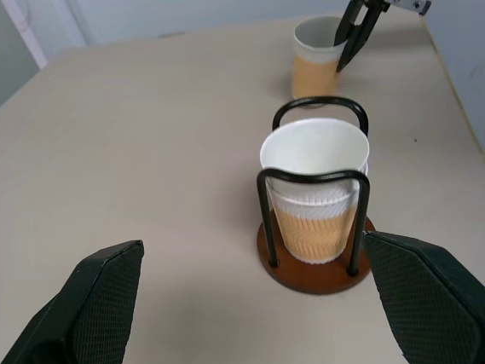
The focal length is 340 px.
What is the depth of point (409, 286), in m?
0.079
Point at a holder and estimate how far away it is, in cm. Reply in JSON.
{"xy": [334, 276], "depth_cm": 26.5}
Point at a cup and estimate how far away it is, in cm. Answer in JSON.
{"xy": [317, 55], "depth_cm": 37.0}
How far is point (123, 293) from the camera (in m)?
0.086
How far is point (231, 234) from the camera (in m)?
0.316
